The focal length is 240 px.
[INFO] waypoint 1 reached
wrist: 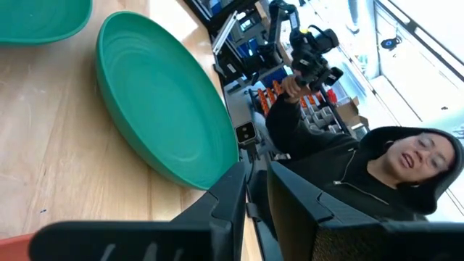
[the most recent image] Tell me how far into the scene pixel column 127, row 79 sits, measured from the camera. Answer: 0.272 meters.
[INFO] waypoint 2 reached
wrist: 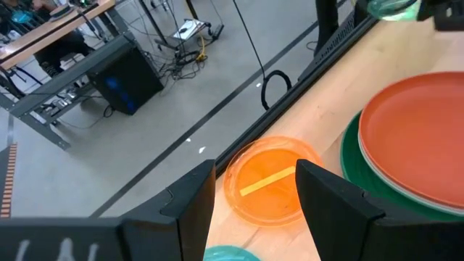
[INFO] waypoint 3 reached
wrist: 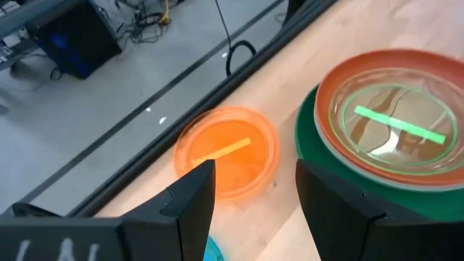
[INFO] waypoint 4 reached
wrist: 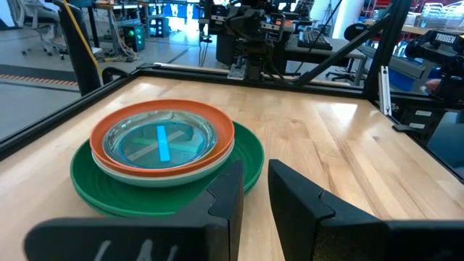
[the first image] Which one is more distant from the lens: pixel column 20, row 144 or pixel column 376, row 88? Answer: Pixel column 376, row 88.
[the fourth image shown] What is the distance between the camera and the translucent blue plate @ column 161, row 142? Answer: 0.345 meters.
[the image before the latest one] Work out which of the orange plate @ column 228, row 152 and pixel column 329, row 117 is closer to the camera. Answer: Pixel column 329, row 117.
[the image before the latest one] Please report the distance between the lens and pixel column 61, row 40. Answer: 1.739 meters.
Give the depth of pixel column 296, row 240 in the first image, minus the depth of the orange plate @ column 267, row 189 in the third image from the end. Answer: -0.290 meters.
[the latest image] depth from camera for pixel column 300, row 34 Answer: 1.293 meters.
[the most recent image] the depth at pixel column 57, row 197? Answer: 0.288 meters.
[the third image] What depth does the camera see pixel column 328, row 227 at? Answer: 0.077 meters.
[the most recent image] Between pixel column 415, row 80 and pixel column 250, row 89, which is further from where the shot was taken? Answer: Pixel column 415, row 80.
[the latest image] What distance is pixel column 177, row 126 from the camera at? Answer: 0.388 meters.
